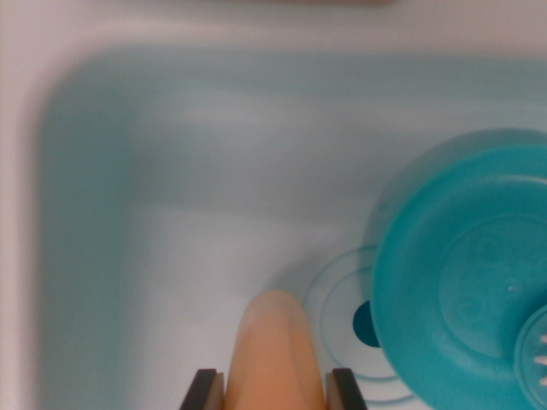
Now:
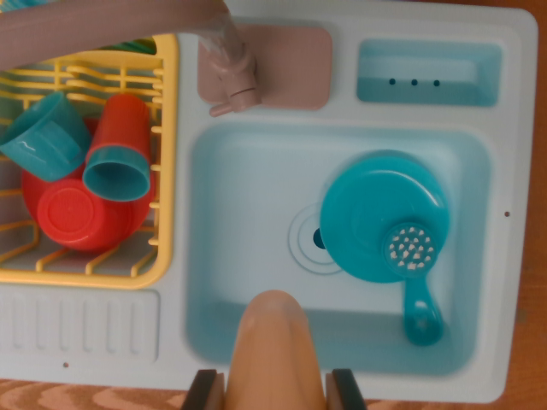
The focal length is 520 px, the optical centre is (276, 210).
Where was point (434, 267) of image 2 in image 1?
out of view
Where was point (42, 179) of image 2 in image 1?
out of view
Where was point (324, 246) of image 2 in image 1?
[377, 341]
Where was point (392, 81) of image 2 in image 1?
out of view
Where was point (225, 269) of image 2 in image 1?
[161, 388]
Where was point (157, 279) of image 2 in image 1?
out of view
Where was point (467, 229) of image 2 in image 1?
out of view
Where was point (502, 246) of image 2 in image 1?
out of view
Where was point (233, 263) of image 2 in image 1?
[179, 375]
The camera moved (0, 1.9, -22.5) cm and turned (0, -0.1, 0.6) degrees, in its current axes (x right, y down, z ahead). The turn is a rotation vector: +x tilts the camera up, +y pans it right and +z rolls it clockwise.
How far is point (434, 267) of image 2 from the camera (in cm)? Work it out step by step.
Same point in image 1: out of view, so can't triangulate
Depth by eye: about 41.0 cm
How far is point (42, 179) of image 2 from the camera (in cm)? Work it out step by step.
Same point in image 1: out of view, so can't triangulate
Depth by eye: about 37.1 cm
